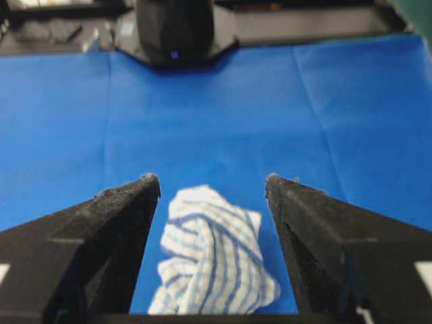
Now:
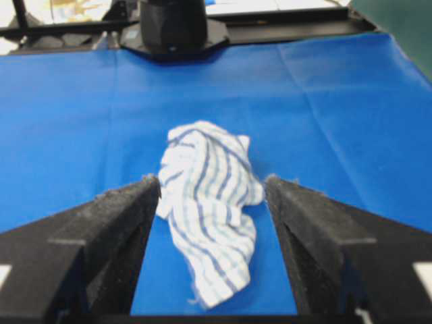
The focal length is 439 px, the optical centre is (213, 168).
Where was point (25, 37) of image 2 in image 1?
[7, 22]
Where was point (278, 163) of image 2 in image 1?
hidden
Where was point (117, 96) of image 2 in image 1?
[110, 121]
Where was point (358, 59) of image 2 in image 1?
[385, 73]
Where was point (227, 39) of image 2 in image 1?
[236, 40]
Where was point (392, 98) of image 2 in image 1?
[422, 137]
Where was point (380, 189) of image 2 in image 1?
hidden
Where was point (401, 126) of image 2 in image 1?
[431, 181]
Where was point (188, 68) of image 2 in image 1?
[191, 81]
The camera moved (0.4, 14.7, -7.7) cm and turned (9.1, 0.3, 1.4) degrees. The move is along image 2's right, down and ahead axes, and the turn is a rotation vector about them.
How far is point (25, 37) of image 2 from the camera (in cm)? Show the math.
Same point in image 1: (7, 22)
Lens distortion: small
With the camera's turn undone = (7, 22) rotated by (-9.1, -0.3, -1.4) degrees = (9, 101)
Parallax in y = 101 − 37 = 64 px
Pixels from centre = 101 − 168 = -67 px
Depth = (focal length × move down − pixels from centre × move ahead) ÷ parallax = (439 × 14.7 − (-67) × (-7.7)) ÷ 64 = (6453.3 − 515.9) ÷ 64 = 5937.4 ÷ 64 = 92.8 cm
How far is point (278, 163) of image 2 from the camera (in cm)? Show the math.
Same point in image 1: hidden, so can't triangulate
Estimated depth ≈ 52.5 cm
